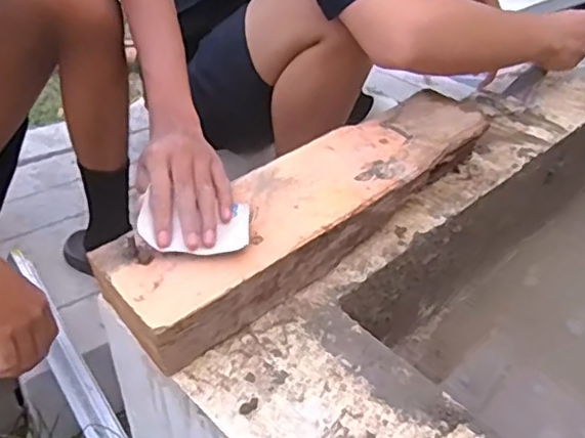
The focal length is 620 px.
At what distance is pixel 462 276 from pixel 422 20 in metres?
0.34

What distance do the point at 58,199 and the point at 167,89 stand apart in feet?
2.16

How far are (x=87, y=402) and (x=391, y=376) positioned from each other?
0.47 meters

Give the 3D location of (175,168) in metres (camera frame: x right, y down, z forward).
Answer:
(-0.106, -0.046, 0.564)

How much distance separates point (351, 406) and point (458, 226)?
0.31 m

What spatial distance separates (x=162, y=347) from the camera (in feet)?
1.65

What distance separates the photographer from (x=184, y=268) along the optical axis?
545mm

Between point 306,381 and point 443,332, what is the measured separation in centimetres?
40.1

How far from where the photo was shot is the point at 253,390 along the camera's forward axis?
1.714 ft

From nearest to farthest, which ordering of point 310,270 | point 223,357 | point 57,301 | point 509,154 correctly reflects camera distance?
1. point 223,357
2. point 310,270
3. point 509,154
4. point 57,301

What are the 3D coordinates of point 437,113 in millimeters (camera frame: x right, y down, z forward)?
(180, -131, 770)

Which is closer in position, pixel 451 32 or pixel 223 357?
pixel 223 357

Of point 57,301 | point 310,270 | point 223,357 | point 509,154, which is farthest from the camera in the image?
point 57,301

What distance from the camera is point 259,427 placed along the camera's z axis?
1.624 feet

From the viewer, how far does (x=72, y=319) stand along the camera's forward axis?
3.300 ft

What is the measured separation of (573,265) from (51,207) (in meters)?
0.95

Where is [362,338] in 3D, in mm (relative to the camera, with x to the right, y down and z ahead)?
(64, 109, 569)

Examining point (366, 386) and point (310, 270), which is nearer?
point (366, 386)

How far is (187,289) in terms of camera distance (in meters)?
0.53

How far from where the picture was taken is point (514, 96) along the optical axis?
2.990 feet

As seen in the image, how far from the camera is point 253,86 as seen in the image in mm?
977

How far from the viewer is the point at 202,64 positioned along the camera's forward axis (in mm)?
1015
